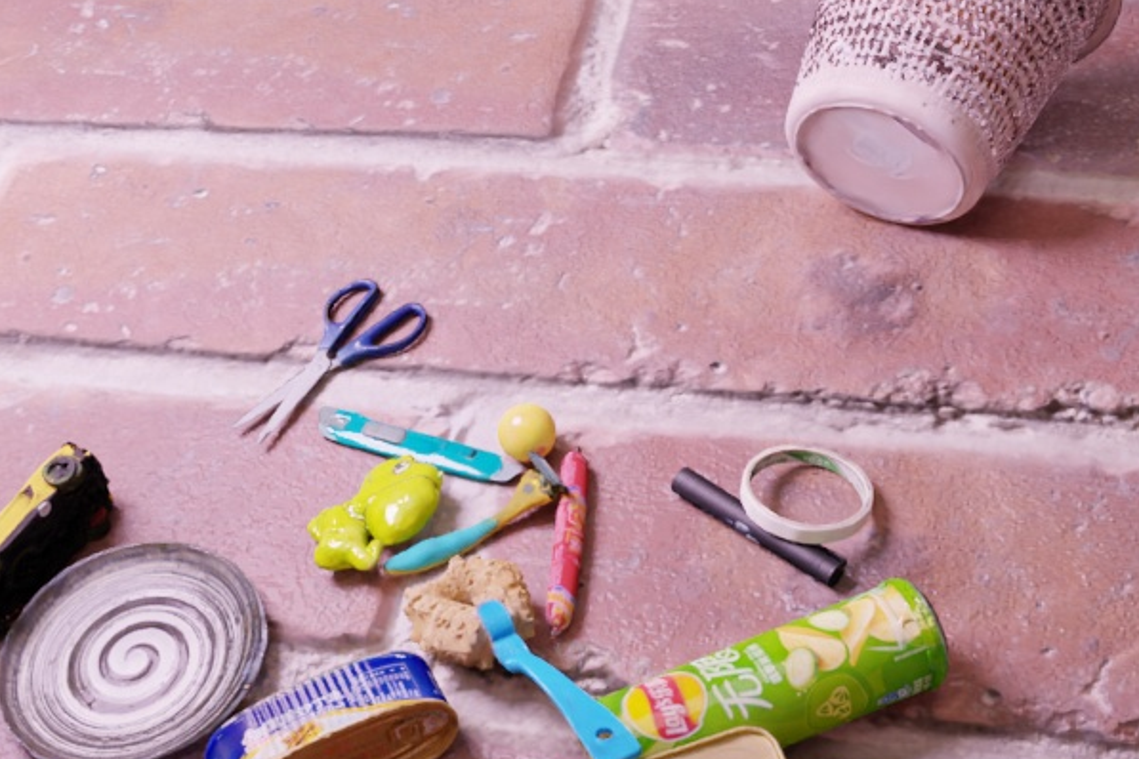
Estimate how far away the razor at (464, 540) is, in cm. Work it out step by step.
Opposite edges: (388, 574), (547, 460)
Actual span across the view ≈ 13.0 cm
Span in the image = √((547 − 388)² + (574 − 460)²) = 196 px
Focal length ≈ 1750 px
Depth = focal length × actual span ÷ span in the image = 1750 × 13.0 ÷ 196 = 116.1 cm
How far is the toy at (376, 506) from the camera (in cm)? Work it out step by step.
Opposite edges: (318, 565), (435, 467)
Actual span across the view ≈ 10.3 cm
Span in the image = √((435 − 318)² + (565 − 467)²) = 153 px
Depth = focal length × actual span ÷ span in the image = 1750 × 10.3 ÷ 153 = 117.8 cm
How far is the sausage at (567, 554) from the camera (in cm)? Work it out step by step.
Opposite edges: (576, 450), (559, 635)
Actual span across the view ≈ 12.2 cm
Span in the image = √((576 − 559)² + (635 − 450)²) = 186 px
Depth = focal length × actual span ÷ span in the image = 1750 × 12.2 ÷ 186 = 114.8 cm
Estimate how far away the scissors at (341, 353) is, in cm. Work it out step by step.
Opposite edges: (238, 433), (423, 305)
Actual span across the view ≈ 16.5 cm
Span in the image = √((423 − 238)² + (433 − 305)²) = 225 px
Depth = focal length × actual span ÷ span in the image = 1750 × 16.5 ÷ 225 = 128.3 cm
